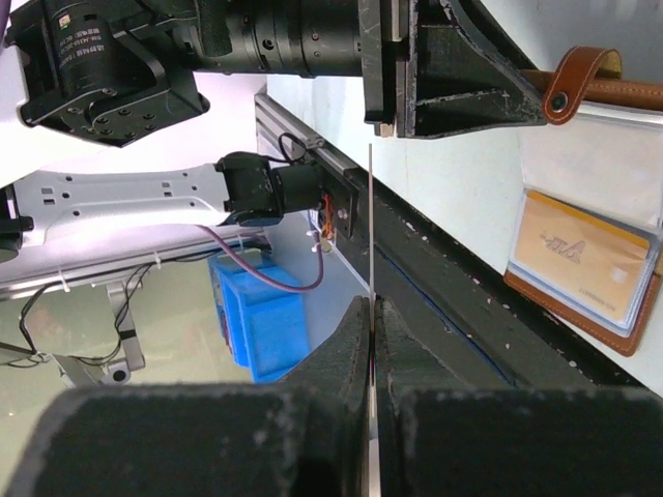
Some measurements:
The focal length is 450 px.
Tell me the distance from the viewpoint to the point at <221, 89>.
81.6 centimeters

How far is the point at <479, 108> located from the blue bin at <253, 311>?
60.3 centimeters

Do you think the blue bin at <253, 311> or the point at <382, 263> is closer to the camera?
the point at <382, 263>

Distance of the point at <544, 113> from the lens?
22.5 centimeters

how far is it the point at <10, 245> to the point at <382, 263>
34.6 centimeters

